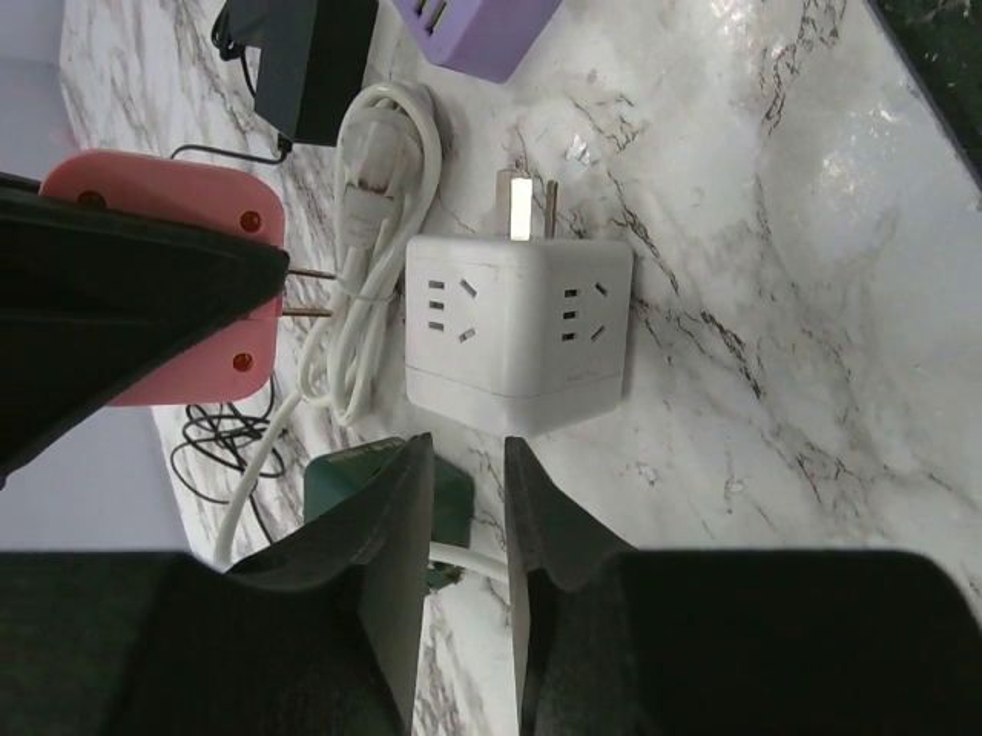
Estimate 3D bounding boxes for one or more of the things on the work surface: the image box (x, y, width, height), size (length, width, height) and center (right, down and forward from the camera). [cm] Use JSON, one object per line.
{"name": "white cube power strip", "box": [405, 172, 227, 265], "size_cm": [7.4, 6.6, 5.8], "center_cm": [0.7, -2.6, 20.1]}

